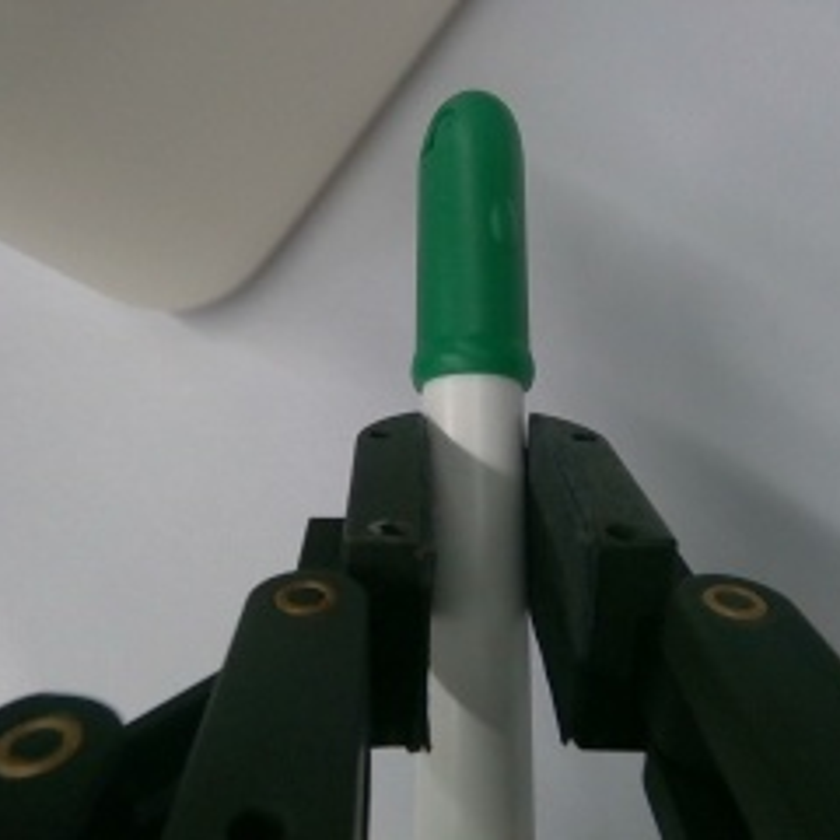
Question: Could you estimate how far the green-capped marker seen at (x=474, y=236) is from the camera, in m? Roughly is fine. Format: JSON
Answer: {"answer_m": 0.11}

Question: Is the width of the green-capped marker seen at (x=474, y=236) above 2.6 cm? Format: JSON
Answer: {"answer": false}

